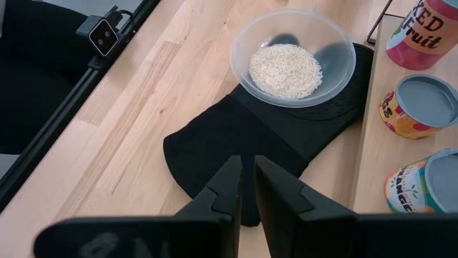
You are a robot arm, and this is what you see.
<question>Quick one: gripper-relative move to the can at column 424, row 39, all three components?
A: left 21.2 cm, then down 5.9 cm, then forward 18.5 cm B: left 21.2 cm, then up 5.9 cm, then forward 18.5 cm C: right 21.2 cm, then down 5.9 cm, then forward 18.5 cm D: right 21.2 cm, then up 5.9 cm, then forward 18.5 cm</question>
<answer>D</answer>
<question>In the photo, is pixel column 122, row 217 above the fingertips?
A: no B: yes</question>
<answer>A</answer>
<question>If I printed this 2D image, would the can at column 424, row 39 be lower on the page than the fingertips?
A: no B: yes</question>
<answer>A</answer>
